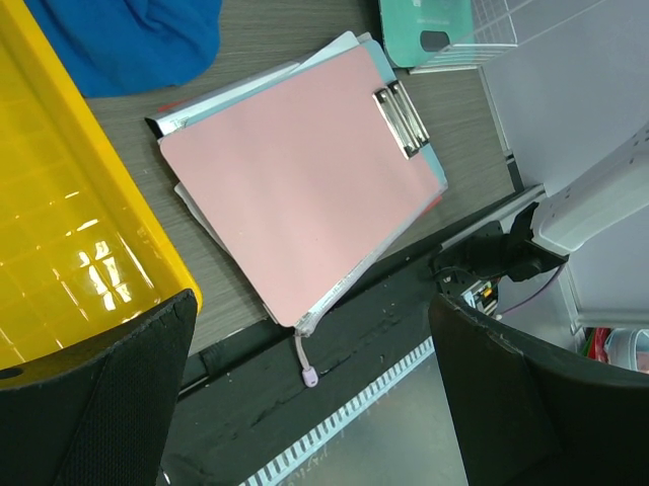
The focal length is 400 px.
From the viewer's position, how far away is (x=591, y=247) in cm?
78.4

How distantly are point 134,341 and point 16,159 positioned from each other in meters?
0.303

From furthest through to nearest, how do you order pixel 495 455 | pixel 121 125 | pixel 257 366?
pixel 257 366
pixel 121 125
pixel 495 455

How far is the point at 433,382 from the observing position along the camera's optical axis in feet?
1.824

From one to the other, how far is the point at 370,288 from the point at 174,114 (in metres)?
0.302

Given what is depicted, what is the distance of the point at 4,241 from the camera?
0.298 m

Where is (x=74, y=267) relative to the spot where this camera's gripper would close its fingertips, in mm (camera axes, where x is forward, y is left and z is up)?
(173, 202, 0)

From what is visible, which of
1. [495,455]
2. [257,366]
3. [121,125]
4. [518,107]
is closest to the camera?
[495,455]

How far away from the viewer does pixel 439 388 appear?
56.2 cm

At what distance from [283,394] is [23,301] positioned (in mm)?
248

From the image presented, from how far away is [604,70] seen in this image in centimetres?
68.2

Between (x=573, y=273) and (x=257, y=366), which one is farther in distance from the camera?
(x=573, y=273)

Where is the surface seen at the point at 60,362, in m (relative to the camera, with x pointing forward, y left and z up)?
(0.079, 0.053, -0.024)

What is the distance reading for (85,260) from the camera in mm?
327

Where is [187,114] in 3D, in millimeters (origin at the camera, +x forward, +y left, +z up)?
(378, 132, 124)

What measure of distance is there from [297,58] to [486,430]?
18.85 inches

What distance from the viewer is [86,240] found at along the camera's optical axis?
1.080 feet

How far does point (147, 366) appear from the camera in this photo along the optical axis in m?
0.102

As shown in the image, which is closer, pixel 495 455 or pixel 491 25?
pixel 495 455

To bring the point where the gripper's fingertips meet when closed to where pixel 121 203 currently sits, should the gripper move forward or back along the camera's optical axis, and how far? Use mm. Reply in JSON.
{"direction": "forward", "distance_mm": 157}

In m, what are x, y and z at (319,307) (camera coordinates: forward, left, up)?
(0.435, 0.006, -0.068)

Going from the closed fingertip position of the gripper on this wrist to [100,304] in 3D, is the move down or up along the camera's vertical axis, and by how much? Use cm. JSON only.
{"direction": "down", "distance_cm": 3.1}

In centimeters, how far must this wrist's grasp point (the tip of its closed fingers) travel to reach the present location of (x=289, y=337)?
29.8

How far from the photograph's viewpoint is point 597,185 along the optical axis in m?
0.400

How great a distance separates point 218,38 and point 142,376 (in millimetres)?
402

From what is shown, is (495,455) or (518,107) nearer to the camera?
(495,455)

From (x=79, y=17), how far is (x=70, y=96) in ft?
0.275
